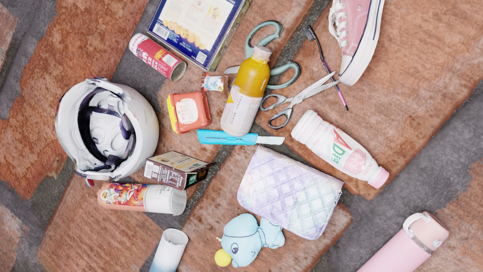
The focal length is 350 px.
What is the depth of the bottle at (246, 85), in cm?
71.1
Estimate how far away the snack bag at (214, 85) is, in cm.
75.2
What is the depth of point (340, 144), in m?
0.644
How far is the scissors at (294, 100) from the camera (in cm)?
71.4
